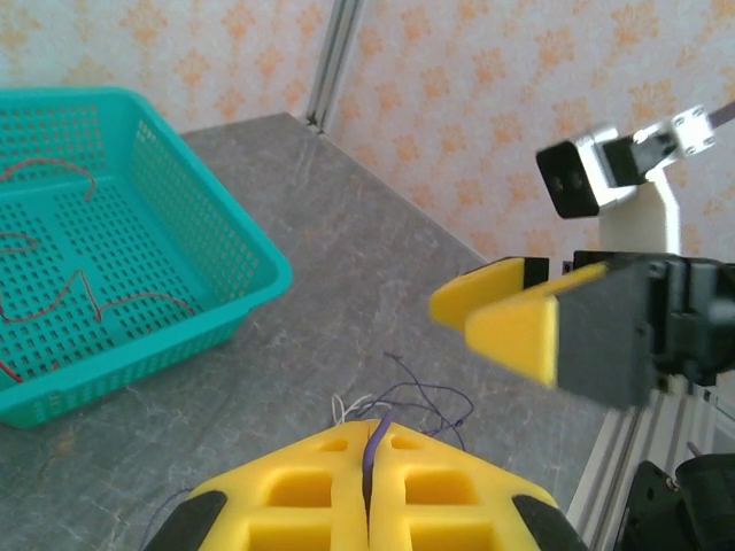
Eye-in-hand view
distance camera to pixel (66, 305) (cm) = 42.7
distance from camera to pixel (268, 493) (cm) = 6.8
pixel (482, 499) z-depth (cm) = 6.3
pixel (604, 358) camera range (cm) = 17.3
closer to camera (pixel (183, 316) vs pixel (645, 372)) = pixel (645, 372)
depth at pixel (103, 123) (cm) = 52.5
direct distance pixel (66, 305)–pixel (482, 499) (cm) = 47.1
